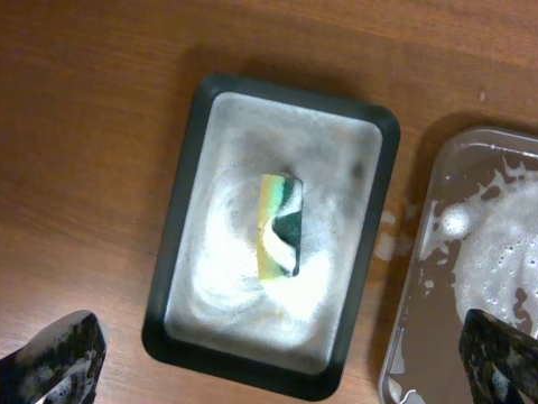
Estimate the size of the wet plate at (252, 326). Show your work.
True size ≈ 27.8 cm
Edges: (236, 379), (302, 91)
Size in the image = √((302 - 236)² + (379 - 91)²) = 295 px
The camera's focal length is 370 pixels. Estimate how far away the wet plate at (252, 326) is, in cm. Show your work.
Depth = focal length × true size / size in the image = 370 × 27.8 / 295 = 34.9 cm
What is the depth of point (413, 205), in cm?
35.7
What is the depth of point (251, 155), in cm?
36.1
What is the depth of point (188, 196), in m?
0.362
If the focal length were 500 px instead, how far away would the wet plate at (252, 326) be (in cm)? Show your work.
Depth = focal length × true size / size in the image = 500 × 27.8 / 295 = 47.1 cm
